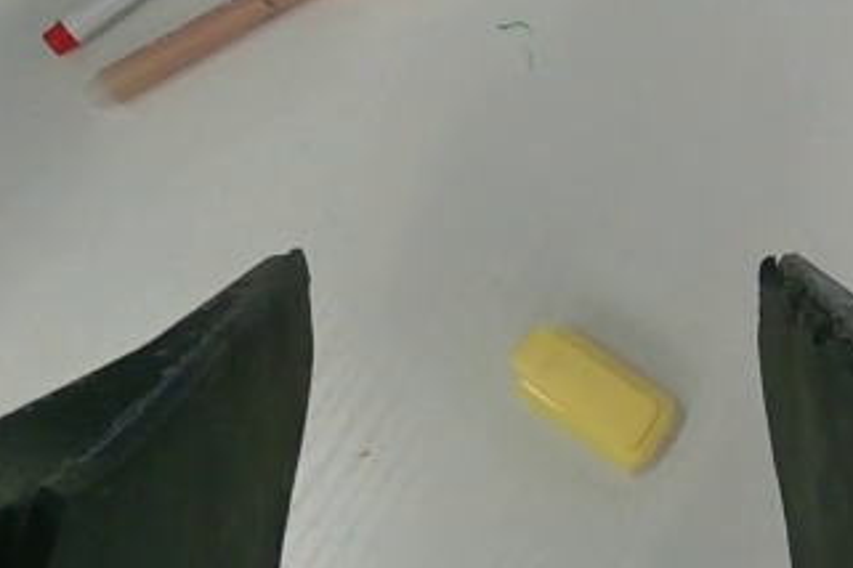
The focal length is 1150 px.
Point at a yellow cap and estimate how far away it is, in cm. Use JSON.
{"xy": [585, 388], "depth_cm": 30.5}
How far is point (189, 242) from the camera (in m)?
0.34
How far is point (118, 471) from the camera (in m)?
0.08
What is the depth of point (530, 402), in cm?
31.2
